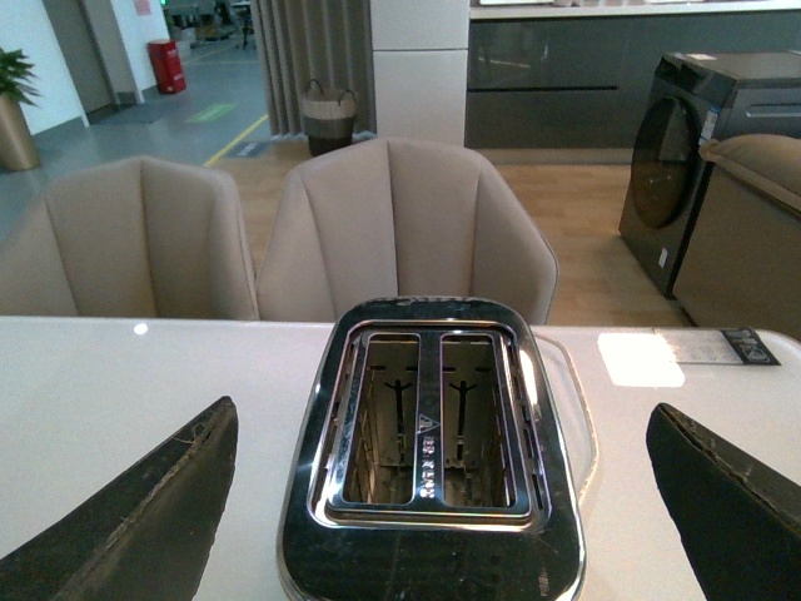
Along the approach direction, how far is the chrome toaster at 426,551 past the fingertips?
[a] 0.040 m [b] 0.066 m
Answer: [b] 0.066 m
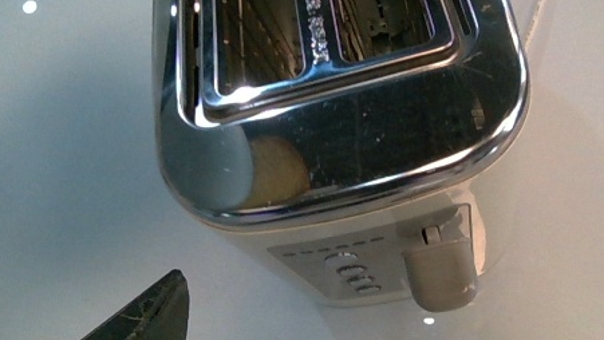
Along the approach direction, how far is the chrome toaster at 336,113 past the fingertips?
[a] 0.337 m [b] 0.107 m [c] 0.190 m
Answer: [b] 0.107 m
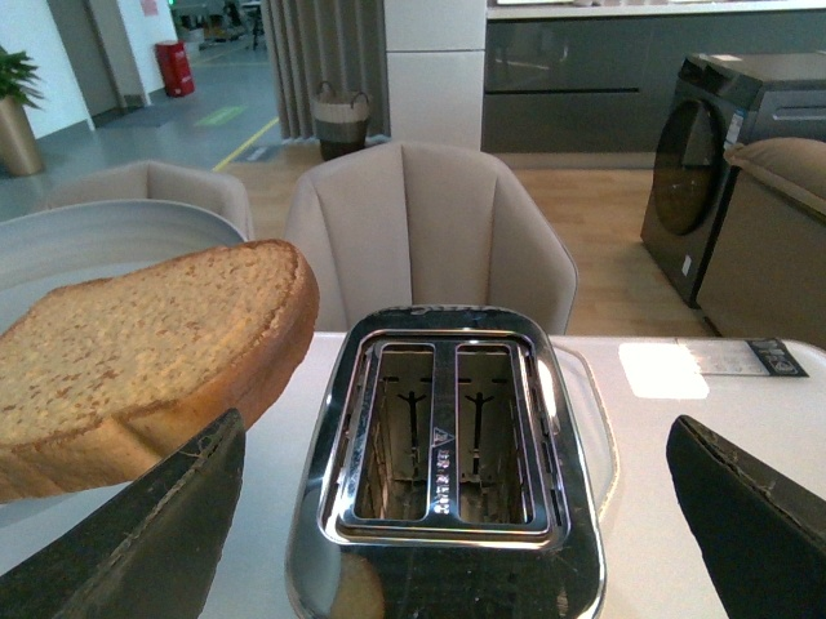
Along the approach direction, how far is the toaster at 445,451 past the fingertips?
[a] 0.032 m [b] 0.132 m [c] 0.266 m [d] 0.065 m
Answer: [b] 0.132 m
